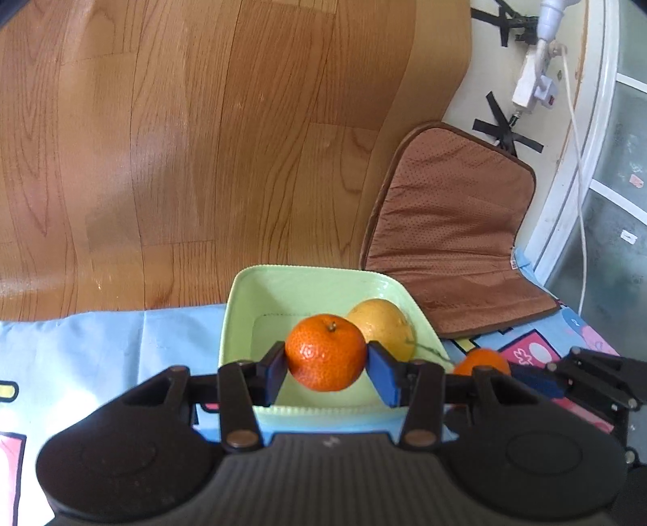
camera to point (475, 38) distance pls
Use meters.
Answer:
Close to 0.279 meters.
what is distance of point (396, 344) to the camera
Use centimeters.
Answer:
It's about 23.3 centimeters away.
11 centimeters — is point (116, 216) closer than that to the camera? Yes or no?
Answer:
No.
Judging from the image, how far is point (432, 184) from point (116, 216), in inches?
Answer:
About 15.2 inches, straight-line.
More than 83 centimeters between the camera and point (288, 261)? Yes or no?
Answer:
No.
